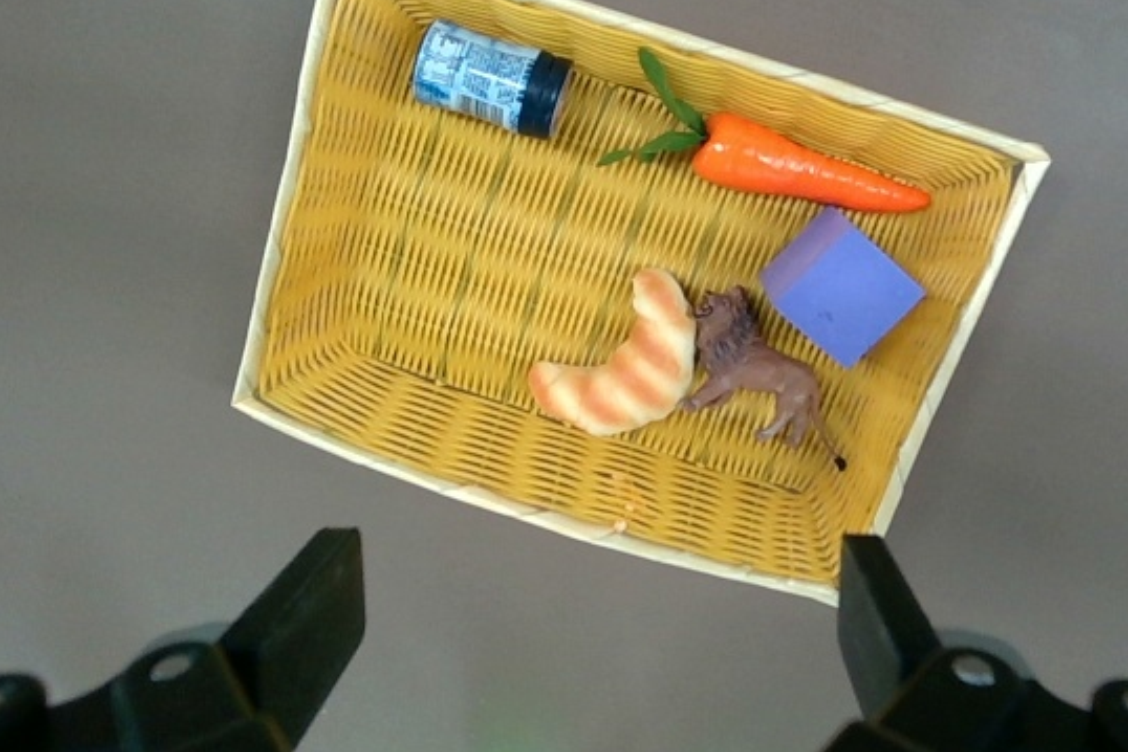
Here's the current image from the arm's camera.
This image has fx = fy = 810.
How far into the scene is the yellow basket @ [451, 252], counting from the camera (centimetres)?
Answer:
50.8
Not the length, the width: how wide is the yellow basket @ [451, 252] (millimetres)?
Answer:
381
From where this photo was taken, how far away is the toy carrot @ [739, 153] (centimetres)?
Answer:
45.2
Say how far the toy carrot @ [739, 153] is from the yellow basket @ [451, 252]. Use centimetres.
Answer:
19.1
